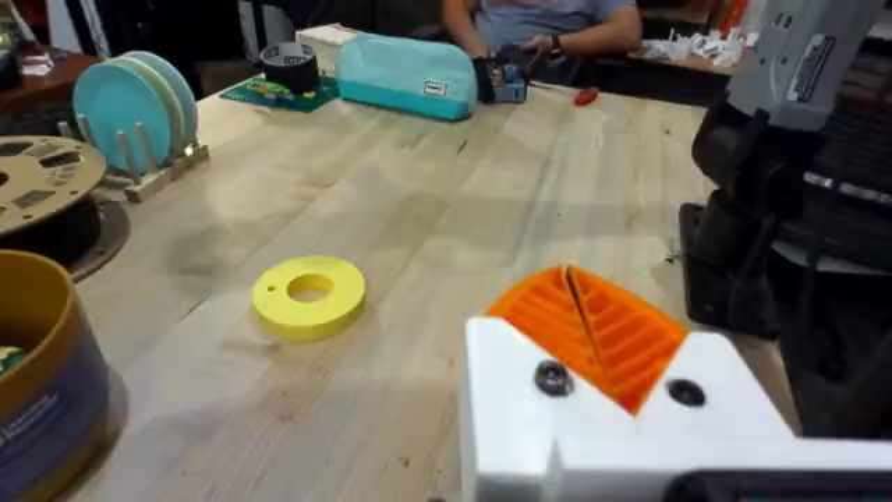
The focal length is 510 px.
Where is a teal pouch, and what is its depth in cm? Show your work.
Pixel: (410, 75)
Endpoints: (337, 60), (475, 88)
Apparent size = sqrt((475 - 337)**2 + (88 - 60)**2) = 141 px
Actual size ~ 22.5 cm
Distance = focal length * actual size / apparent size = 510 * 22.5 / 141 = 81.4 cm
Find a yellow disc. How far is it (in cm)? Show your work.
Pixel: (298, 318)
Endpoints: (252, 299), (363, 299)
Apparent size = 363 - 252 = 111 px
Actual size ~ 8.6 cm
Distance = focal length * actual size / apparent size = 510 * 8.6 / 111 = 39.5 cm
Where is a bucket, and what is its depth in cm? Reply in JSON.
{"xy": [53, 388], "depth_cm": 24.9}
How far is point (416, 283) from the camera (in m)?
0.449
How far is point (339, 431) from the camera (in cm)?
32.4
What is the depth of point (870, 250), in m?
1.131
